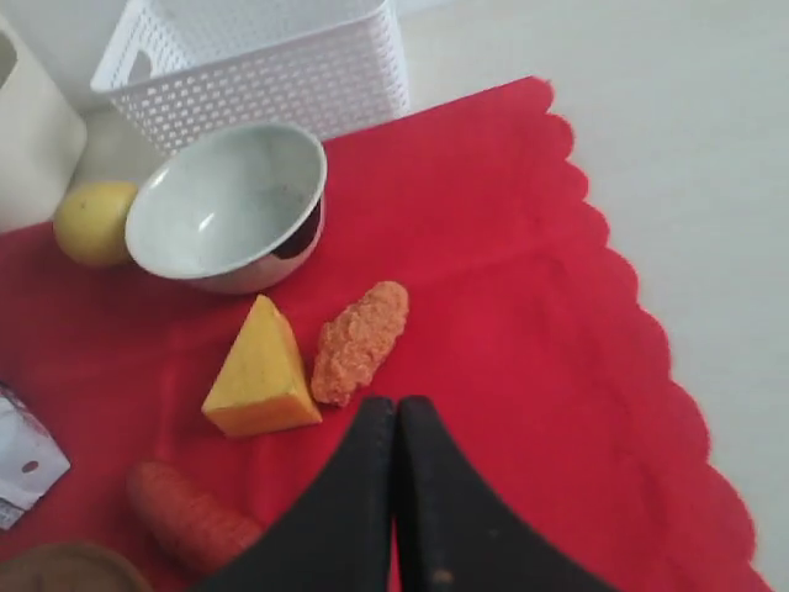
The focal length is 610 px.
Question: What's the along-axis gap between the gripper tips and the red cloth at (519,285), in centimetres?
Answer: around 20.3 centimetres

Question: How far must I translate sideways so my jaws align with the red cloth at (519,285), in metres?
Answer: 0.070 metres right

